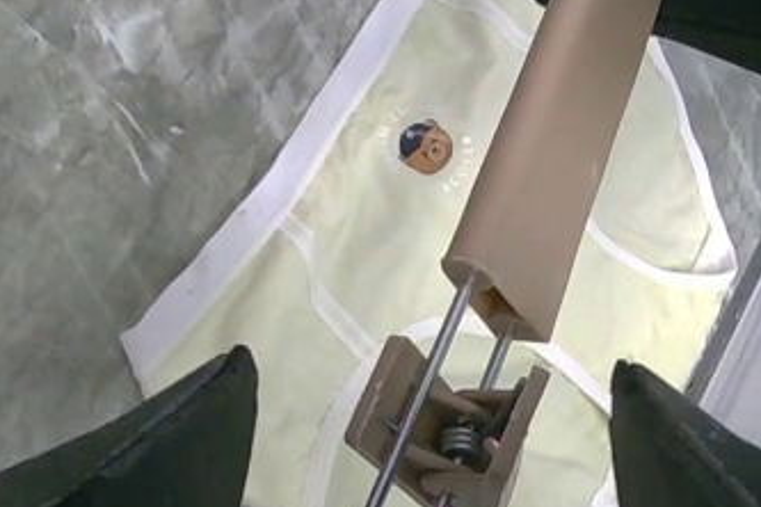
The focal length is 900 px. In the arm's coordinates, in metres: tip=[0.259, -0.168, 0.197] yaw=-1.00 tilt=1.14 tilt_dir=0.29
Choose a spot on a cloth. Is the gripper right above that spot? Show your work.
Cloth: pixel (325, 266)
Where the gripper would land: (424, 379)
Gap right in the picture: about 0.049 m (as if seen from straight overhead; perspective puts the point's pixel left of the landing spot)
Gap up in the picture: about 0.052 m
Picture right, in the arm's axes = (cos(yaw), sin(yaw)) = (cos(-1.00), sin(-1.00)) = (0.540, -0.841)
Picture up, in the arm's axes = (-sin(yaw), cos(yaw)) = (0.841, 0.540)
Move = gap right * picture right + gap up * picture up = 0.049 * (0.540, -0.841) + 0.052 * (0.841, 0.540) = (0.070, -0.013) m
Goal = tip + move = (0.259, -0.168) + (0.070, -0.013) = (0.329, -0.181) m
Length of the move = sqrt(0.070^2 + (-0.013)^2) = 0.071 m
Lined up (within 0.02 m)? 0.071 >= 0.02, so no
